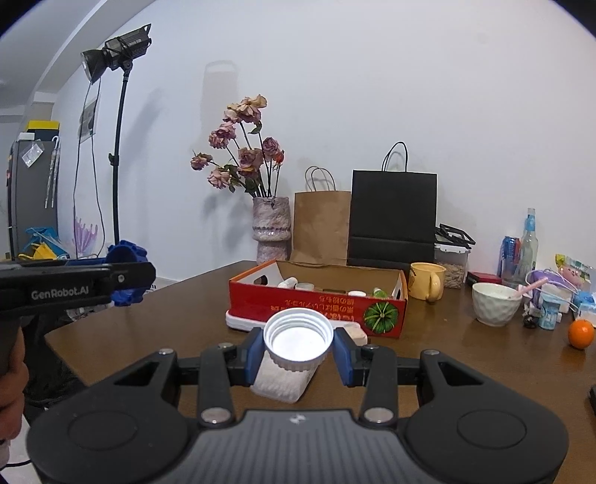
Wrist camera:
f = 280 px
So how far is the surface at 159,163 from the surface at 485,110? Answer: 1.441 metres.
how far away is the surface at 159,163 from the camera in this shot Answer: 1.219 metres.
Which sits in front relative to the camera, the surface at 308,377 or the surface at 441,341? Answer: The surface at 308,377.
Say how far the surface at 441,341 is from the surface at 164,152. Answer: 1.399 metres.
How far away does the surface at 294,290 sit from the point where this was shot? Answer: 0.486 metres.
